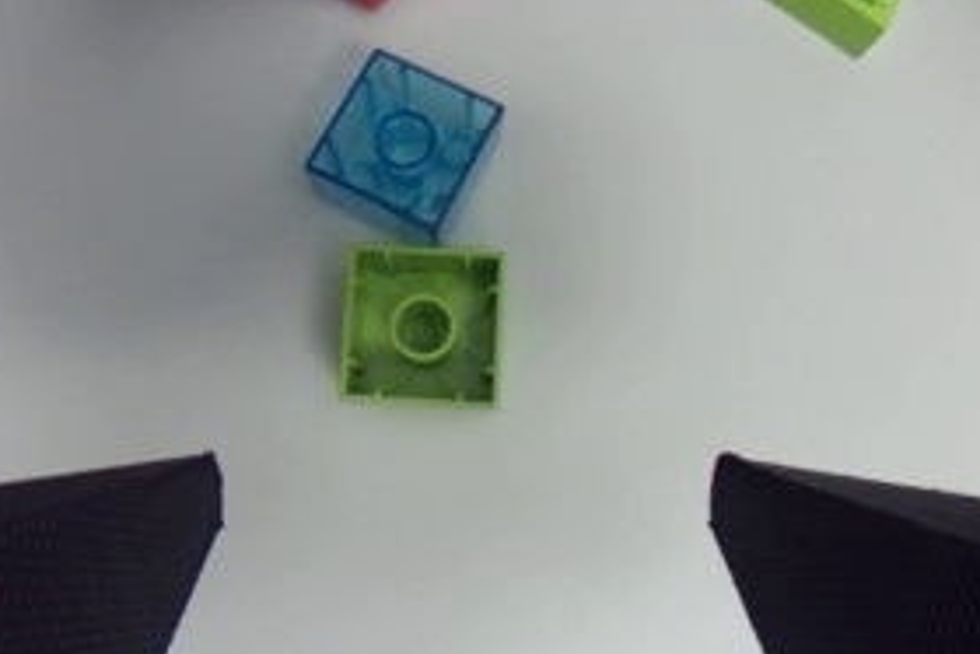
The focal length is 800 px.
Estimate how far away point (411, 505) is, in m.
0.17
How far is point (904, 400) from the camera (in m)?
0.18
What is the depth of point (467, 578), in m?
0.17
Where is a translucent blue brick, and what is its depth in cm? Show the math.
Pixel: (404, 148)
Endpoints: (365, 219), (437, 76)
Apparent span = sqrt((437 - 365)^2 + (219 - 76)^2) = 160 px
Actual span ≈ 3.5 cm
Depth = focal length * actual span / apparent span = 800 * 3.5 / 160 = 17.5 cm
